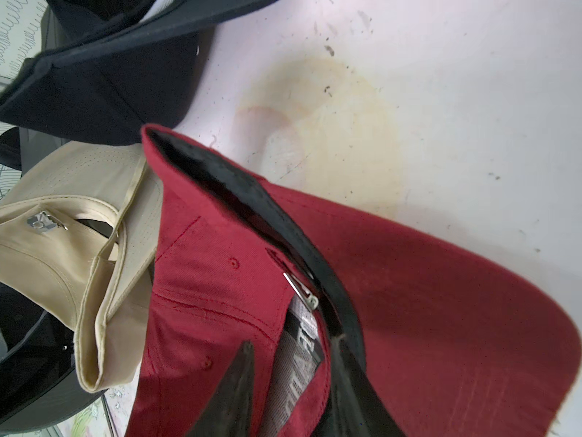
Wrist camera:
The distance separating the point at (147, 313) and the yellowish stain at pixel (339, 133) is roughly 20.0 centimeters.
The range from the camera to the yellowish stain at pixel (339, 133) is 14.8 centimeters.
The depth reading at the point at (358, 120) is 14.1 centimeters.
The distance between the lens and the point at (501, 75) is 10.6 centimeters.
